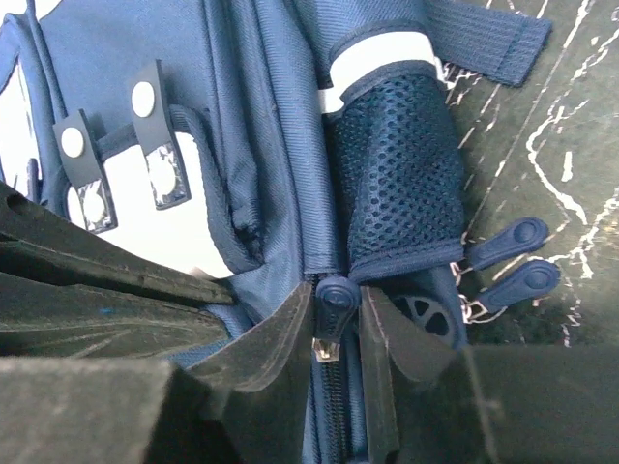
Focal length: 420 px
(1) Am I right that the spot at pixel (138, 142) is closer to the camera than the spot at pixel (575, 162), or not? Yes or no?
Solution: no
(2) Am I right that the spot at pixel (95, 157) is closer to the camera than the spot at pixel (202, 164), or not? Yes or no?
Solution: no
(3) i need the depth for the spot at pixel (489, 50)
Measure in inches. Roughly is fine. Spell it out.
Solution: seven inches
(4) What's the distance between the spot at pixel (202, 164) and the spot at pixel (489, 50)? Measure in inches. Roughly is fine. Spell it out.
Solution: five inches
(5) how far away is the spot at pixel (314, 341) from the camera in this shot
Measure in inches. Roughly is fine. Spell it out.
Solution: six inches
